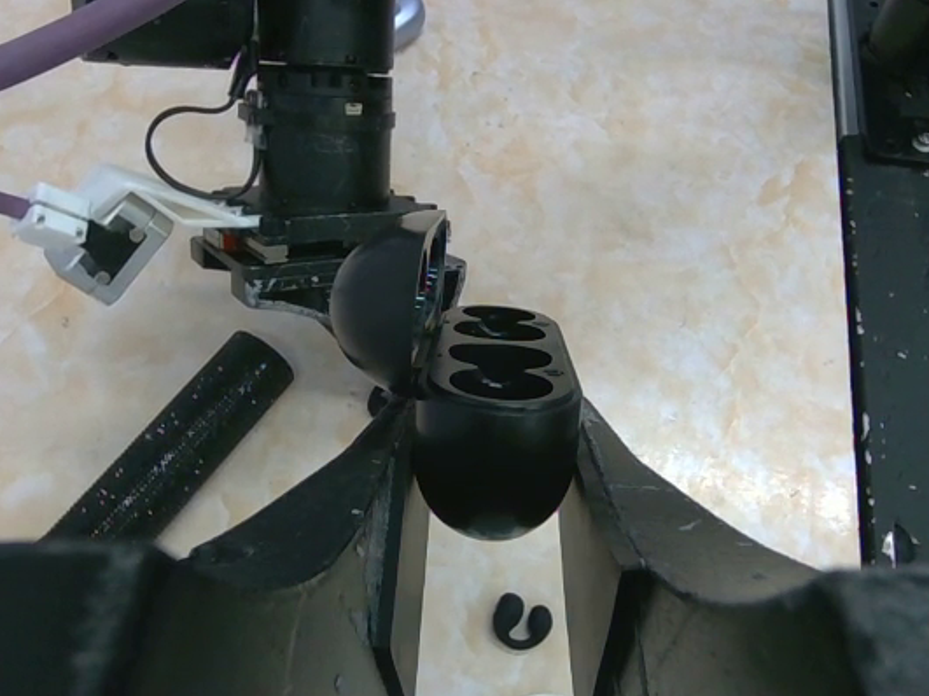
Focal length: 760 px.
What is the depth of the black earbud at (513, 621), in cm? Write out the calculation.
Physical size ≈ 2.5 cm
Opposite edges: (494, 613), (546, 635)
Size in pixels = √((546 − 494)² + (635 − 613)²) = 56 px
Distance from the camera = focal length × physical size ÷ size in pixels = 760 × 2.5 ÷ 56 = 33.9 cm
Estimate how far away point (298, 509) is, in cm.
8.8
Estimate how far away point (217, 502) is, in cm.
37.5
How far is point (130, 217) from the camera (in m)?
0.27
